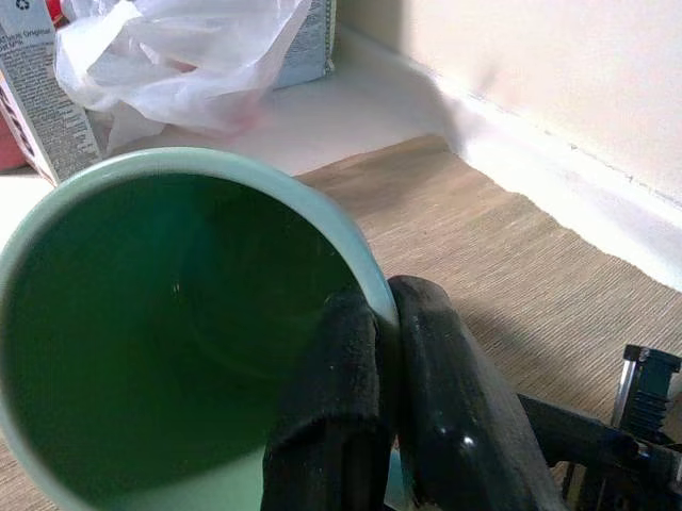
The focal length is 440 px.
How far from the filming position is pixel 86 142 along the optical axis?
0.270 m

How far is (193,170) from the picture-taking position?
2.73 inches

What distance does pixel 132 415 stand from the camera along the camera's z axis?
0.099m

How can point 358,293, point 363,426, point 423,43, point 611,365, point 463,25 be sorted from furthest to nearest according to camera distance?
1. point 423,43
2. point 463,25
3. point 611,365
4. point 358,293
5. point 363,426

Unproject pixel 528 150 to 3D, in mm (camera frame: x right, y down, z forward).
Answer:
(126, -74, 293)

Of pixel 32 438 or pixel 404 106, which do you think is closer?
pixel 32 438

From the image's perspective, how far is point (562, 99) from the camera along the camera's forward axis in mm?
269

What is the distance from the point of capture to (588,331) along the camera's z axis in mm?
221

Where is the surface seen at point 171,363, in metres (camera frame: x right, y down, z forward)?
(-0.048, 0.029, 0.119)

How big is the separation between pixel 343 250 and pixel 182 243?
73 millimetres

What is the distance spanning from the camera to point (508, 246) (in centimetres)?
26.0

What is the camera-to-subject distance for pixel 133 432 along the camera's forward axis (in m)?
0.096

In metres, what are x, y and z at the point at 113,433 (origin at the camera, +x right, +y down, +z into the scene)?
(-0.050, 0.038, 0.093)

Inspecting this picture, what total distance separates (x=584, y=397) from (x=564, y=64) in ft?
0.635

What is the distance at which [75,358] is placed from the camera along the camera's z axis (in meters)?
0.092

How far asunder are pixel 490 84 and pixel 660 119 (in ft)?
0.371

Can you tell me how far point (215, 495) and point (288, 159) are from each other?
25.7cm

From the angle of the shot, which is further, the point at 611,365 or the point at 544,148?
the point at 544,148

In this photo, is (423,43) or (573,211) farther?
(423,43)

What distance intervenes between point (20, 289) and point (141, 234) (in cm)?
3.1

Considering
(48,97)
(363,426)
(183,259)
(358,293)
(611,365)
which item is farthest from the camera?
(48,97)

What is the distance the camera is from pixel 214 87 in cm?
24.9

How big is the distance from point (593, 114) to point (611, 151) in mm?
25
